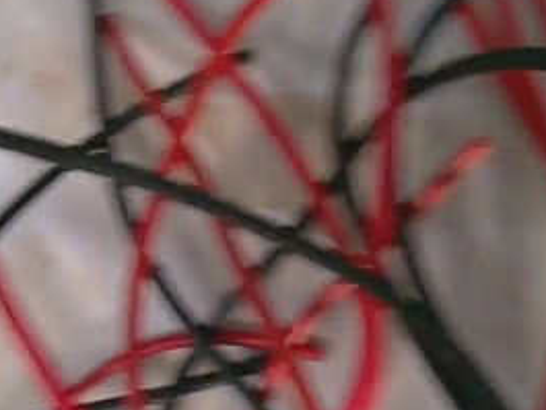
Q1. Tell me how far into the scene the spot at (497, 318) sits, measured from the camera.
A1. 152 millimeters

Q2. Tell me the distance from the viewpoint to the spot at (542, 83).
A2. 151 millimeters

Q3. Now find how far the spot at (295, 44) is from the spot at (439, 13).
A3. 30 millimeters

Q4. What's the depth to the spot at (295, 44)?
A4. 163 millimeters

